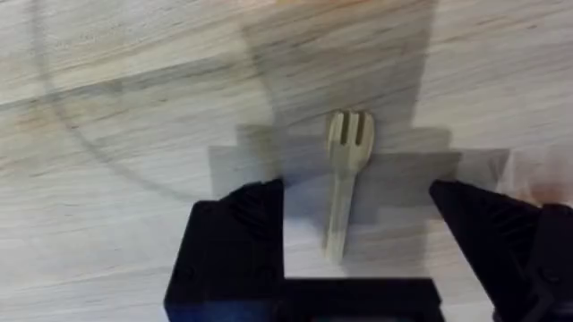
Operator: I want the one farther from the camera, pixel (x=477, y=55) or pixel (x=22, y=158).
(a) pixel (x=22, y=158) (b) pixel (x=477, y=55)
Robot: (a) pixel (x=22, y=158)
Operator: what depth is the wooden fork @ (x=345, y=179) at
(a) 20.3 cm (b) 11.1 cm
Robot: (a) 20.3 cm
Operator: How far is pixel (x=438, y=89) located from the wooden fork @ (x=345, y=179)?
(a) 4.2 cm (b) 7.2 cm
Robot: (b) 7.2 cm
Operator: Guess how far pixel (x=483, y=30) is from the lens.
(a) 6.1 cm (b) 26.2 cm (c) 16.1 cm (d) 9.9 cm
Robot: (c) 16.1 cm
